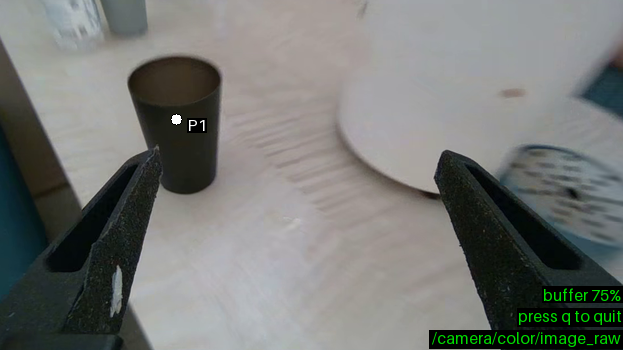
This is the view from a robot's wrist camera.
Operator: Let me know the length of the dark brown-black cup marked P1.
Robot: 12.8 cm
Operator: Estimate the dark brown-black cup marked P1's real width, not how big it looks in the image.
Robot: 6.9 cm
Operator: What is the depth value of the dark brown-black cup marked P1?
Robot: 29.8 cm
